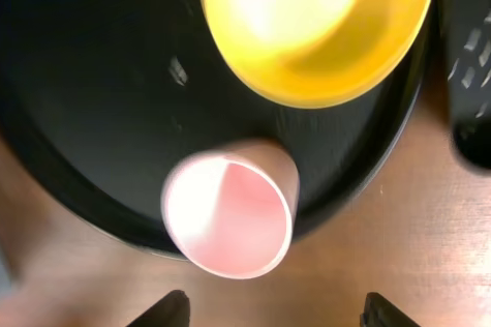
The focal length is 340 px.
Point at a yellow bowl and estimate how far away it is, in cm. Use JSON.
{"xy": [311, 51], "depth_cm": 22.5}
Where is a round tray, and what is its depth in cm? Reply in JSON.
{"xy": [114, 93], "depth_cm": 28.2}
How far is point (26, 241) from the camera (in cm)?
37.8
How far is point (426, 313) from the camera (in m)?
0.287
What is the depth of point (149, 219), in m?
0.319
